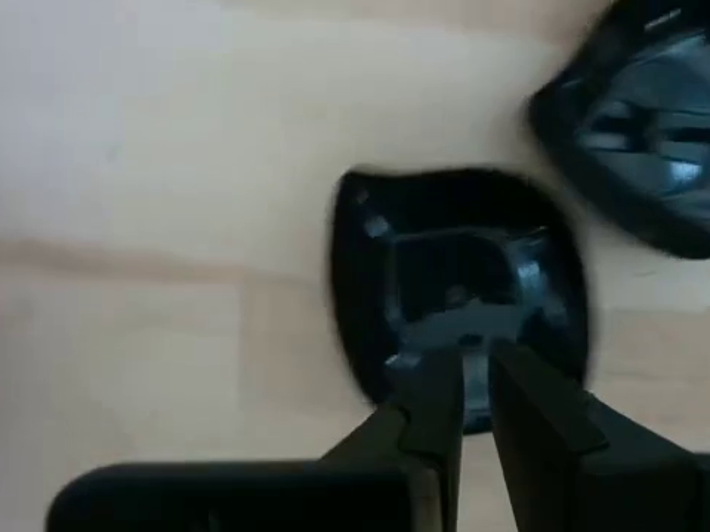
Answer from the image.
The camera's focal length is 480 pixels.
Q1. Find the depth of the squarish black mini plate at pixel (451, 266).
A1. 15.8 cm

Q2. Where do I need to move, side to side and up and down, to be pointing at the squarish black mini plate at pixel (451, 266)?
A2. left: 0.2 cm and up: 0.3 cm

